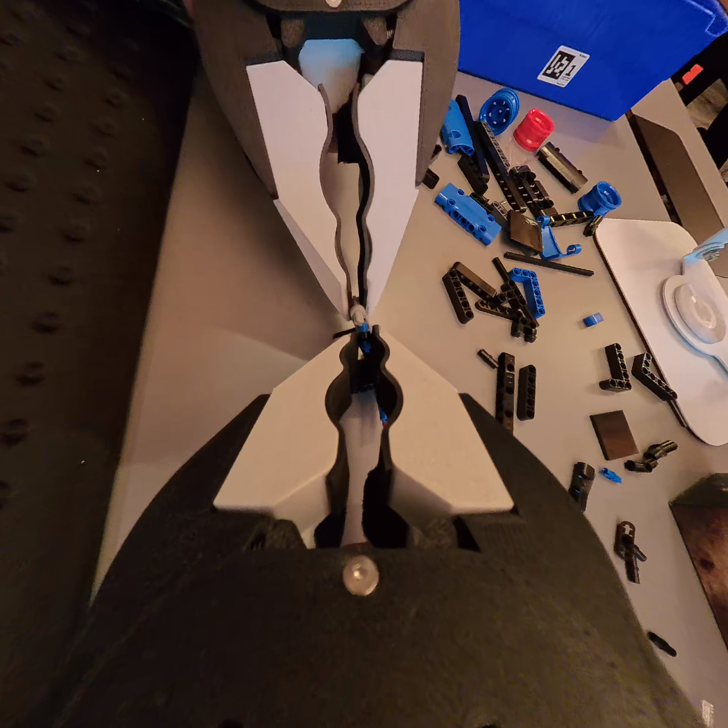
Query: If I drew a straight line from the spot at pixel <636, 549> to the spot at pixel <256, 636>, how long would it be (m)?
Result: About 0.253m apart.
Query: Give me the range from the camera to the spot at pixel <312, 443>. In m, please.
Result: Its depth is about 0.077m.
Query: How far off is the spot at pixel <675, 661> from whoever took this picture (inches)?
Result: The camera is 7.2in from the spot at pixel <675, 661>.
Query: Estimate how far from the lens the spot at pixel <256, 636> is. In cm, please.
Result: Approximately 4.3cm.
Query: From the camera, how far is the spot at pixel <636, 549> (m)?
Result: Depth: 0.193m.
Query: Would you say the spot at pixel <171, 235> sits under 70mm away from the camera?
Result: No
